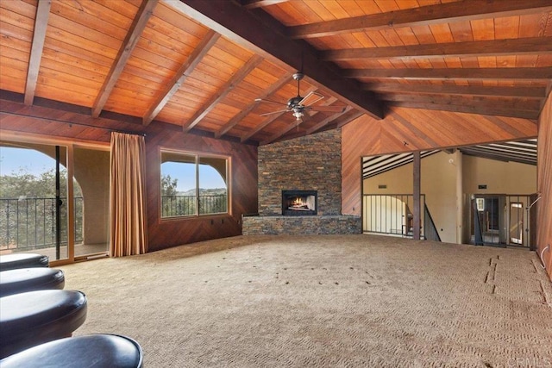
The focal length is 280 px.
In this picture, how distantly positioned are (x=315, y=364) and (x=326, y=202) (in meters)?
5.83

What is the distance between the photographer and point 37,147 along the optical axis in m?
4.53

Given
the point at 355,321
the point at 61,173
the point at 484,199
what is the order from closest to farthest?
the point at 355,321
the point at 61,173
the point at 484,199

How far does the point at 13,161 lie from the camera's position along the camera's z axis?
4309mm

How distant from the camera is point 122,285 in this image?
342 centimetres

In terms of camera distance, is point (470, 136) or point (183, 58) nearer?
point (183, 58)

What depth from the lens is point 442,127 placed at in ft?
19.5

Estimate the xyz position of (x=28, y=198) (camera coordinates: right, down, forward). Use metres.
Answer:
(-3.87, 0.23, 4.44)

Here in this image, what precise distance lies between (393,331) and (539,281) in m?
2.52

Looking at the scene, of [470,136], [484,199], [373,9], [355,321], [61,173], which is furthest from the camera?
[484,199]

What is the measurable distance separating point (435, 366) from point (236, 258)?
3361 millimetres

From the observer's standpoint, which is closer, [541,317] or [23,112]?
[541,317]

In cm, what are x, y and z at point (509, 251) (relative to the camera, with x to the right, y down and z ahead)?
(419, 121, 509)

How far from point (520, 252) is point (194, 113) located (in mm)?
6459

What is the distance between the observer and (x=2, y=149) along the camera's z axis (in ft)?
13.8

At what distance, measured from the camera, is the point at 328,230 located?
7.20m

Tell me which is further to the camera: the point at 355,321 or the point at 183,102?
the point at 183,102

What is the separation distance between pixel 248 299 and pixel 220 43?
129 inches

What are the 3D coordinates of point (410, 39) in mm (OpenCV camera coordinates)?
(1583, -1711, 3346)

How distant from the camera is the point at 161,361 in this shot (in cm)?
187

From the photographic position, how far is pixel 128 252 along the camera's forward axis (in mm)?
5125

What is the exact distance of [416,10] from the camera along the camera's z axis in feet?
9.08

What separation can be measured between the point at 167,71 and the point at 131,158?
1912 millimetres
